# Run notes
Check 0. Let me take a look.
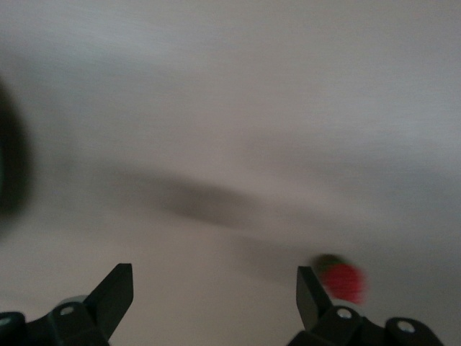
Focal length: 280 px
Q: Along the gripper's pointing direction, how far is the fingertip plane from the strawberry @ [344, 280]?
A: 5 cm
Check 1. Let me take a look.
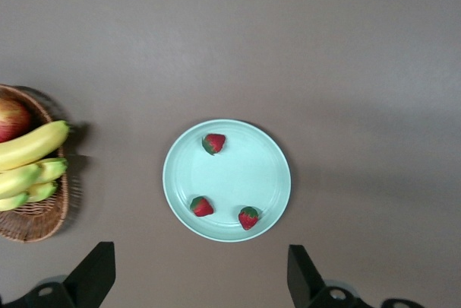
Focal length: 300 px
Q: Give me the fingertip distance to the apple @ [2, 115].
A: 43 cm
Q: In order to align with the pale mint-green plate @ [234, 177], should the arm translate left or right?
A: right
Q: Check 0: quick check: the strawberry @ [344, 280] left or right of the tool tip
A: right
